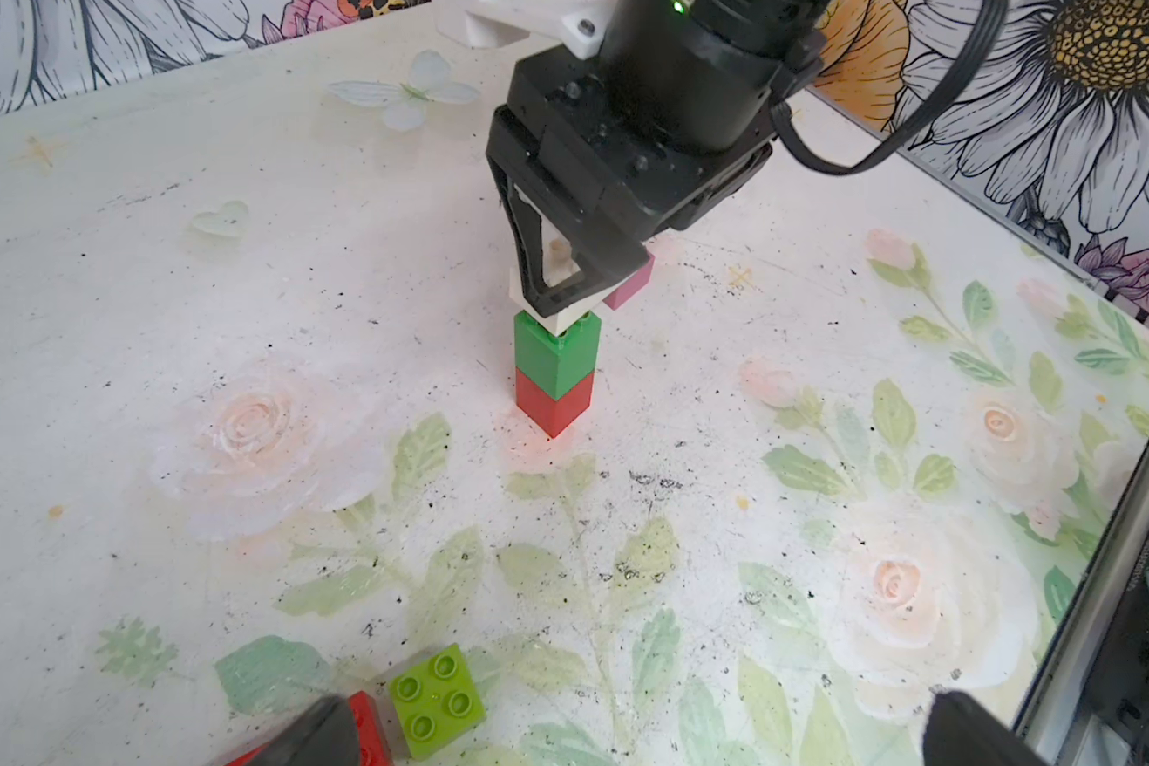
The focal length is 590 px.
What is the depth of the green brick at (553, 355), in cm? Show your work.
Physical span ≈ 4.2 cm
Edges: (515, 354), (596, 357)
Apparent span = sqrt((596 - 515)^2 + (357 - 354)^2) = 81 px
Distance from the camera = focal length * physical span / apparent span = 590 * 4.2 / 81 = 30.6 cm
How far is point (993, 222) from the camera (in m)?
0.528
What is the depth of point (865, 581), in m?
0.324
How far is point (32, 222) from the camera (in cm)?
36.4
